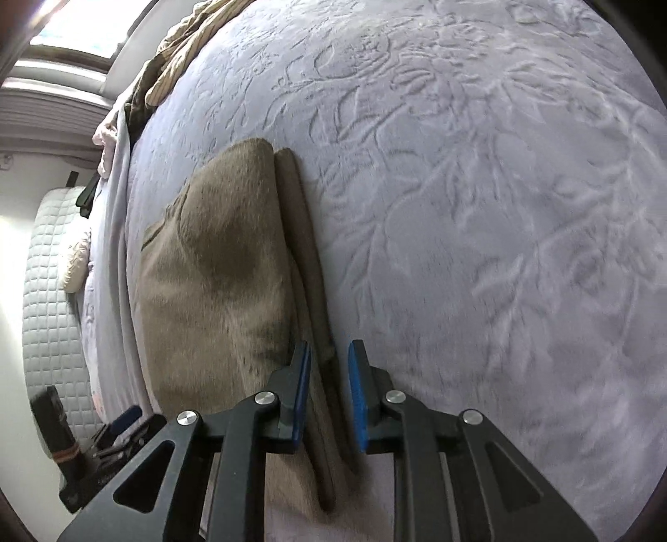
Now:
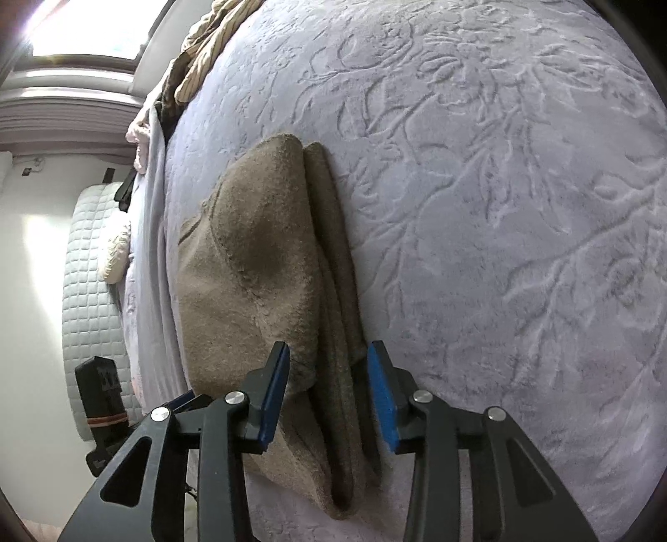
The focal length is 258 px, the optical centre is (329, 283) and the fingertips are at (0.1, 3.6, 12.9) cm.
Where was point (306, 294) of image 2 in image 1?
[278, 294]
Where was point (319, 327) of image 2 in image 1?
[290, 327]
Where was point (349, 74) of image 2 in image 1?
[324, 83]
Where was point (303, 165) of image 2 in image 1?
[274, 169]
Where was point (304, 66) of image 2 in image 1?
[279, 73]
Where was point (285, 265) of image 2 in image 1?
[256, 266]
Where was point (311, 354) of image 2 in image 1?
[281, 354]
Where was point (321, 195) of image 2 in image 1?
[289, 199]
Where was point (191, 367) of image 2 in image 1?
[154, 376]
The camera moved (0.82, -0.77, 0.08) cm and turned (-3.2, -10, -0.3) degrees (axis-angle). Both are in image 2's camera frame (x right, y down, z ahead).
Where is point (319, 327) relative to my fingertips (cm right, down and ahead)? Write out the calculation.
Match in image 1: (290, 327)
Lens distortion: small
With the camera's turn undone = (290, 327) rotated by (3.2, 10, 0.3) degrees = (335, 312)
Shift in x = 335 - 319 = 16 px
Pixels from centre = 335 - 329 = 6 px
Depth = (focal length · move right - pixels from centre · move ahead) / shift = (258 · 0.82 - 6 · 0.08) / 16 = (211.56 - 0.48) / 16 = 211.08 / 16 = 13.2 cm
Right of the camera = (x - centre x) · depth / focal length = (319 - 329) · 13.2 / 258 = -0.5 cm
Down from the camera = (y - centre y) · depth / focal length = (327 - 283) · 13.2 / 258 = 2.3 cm
Offset = (right, down, depth) - fingertips = (-0.5, 2.3, 13.2) - (0.1, 3.6, 12.9) = (-0.6, -1.3, 0.3) cm
Would the fingertips close on that exact spot? maybe
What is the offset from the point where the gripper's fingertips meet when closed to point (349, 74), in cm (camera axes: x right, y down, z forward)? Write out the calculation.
Match in image 1: (324, 83)
Lens distortion: too large to triangulate
Depth ≈ 14.8 cm
Right of the camera ≈ 1.5 cm
Down from the camera ≈ -16.0 cm
Offset = (right, down, depth) - fingertips = (1.5, -16.0, 14.8) - (0.1, 3.6, 12.9) = (1.4, -19.6, 1.9) cm
Would the fingertips close on that exact spot? no
